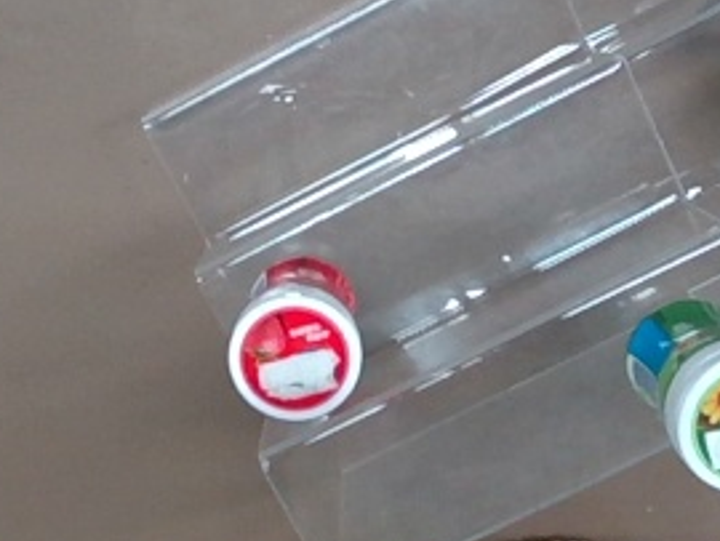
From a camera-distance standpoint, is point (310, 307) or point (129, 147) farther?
point (129, 147)

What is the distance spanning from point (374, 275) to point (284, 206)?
63 mm

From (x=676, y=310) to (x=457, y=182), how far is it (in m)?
0.19

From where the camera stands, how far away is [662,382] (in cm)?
38.1

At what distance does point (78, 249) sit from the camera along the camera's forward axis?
1.905 feet

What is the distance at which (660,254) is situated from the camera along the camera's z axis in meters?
0.56

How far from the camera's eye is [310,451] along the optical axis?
552 mm

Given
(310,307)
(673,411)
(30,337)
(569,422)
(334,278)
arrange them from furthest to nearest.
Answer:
(30,337)
(569,422)
(334,278)
(310,307)
(673,411)

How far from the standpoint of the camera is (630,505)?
61.5cm

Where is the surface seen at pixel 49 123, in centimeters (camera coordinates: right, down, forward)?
(-16.7, -7.9, 56.5)

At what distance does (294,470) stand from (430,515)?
0.235 ft

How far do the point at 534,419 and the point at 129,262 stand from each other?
23.4 centimetres

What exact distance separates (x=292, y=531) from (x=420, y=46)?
28.2cm

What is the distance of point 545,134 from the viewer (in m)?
0.57

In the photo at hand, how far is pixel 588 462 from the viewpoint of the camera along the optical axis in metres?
0.53

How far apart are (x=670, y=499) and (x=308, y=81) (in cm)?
31.5

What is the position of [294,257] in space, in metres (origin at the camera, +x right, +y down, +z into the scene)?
(-0.029, -0.006, 0.480)

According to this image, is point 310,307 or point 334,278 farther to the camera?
point 334,278

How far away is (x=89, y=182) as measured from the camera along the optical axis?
57.2 centimetres

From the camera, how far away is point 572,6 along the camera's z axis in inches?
21.56

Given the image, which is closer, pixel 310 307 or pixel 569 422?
pixel 310 307

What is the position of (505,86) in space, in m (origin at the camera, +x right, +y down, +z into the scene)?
(0.077, -0.098, 0.556)

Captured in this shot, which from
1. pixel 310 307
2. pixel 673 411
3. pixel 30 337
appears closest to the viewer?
pixel 673 411
